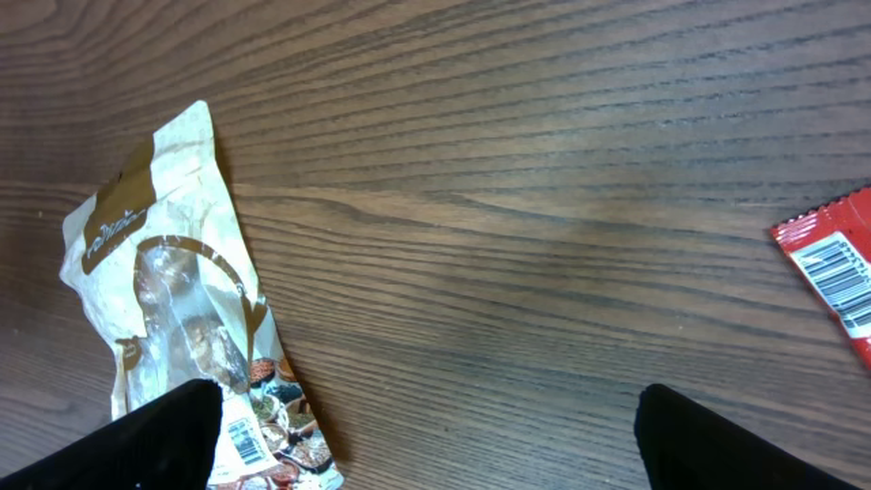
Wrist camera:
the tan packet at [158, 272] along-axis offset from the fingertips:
5.5 inches
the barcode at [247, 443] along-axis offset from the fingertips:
3.4 inches
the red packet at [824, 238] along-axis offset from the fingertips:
2.6 inches
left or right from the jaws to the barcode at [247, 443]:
left
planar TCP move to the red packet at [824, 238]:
right by 5.3 inches and up by 0.4 inches
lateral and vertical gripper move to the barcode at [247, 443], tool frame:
left by 3.7 inches and down by 4.5 inches
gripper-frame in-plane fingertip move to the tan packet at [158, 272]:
left by 5.9 inches and down by 1.7 inches
